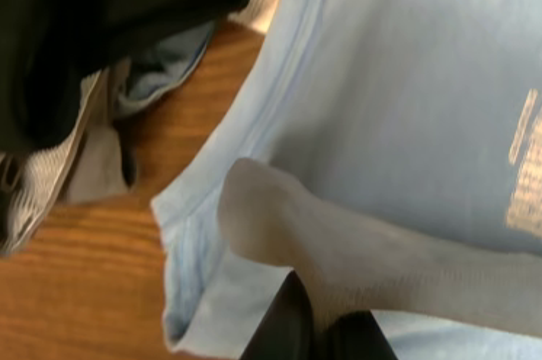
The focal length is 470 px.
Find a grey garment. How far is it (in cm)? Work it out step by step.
Pixel: (166, 63)
Edge pixels: (117, 97), (214, 31)
Span in the image = √((214 - 117)² + (97 - 31)²) = 117 px
Real span ≈ 5.7 cm
Depth = focal length × real span / span in the image = 470 × 5.7 / 117 = 22.9 cm
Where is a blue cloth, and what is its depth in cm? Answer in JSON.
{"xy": [515, 87], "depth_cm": 21.5}
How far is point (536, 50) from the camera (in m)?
0.21
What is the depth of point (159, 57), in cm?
22.0
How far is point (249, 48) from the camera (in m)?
0.23
